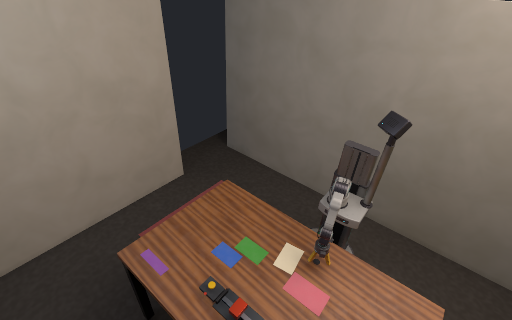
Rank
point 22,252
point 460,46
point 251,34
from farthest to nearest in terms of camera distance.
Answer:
point 251,34 > point 22,252 > point 460,46

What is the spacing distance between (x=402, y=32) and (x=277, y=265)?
2.038 m

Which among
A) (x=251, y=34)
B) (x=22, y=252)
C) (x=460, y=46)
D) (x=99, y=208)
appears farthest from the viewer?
(x=251, y=34)

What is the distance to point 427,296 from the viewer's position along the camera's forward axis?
91.53 inches

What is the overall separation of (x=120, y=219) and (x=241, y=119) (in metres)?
1.970

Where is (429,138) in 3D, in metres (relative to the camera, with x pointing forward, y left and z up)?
(2.305, -1.529, 0.189)

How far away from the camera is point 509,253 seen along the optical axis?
2.289 metres

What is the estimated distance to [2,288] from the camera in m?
2.194

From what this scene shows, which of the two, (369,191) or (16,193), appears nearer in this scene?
(369,191)

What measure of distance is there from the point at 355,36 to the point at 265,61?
3.474 feet

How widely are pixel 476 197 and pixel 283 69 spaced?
2198mm

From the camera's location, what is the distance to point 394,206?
279.3 centimetres

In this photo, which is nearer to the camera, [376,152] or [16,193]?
[376,152]

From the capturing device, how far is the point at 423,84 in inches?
85.19

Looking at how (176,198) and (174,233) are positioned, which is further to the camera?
(176,198)

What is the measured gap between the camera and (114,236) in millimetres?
2675

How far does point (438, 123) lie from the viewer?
2214 mm

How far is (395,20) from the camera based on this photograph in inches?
82.71

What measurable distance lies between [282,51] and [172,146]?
5.572 ft

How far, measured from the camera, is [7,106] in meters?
1.861

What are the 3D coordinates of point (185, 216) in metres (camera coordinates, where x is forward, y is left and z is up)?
(1.934, 0.521, -0.418)

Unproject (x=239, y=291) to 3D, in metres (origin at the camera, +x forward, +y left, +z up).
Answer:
(1.496, 0.094, -0.752)

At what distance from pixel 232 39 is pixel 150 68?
114.5 cm
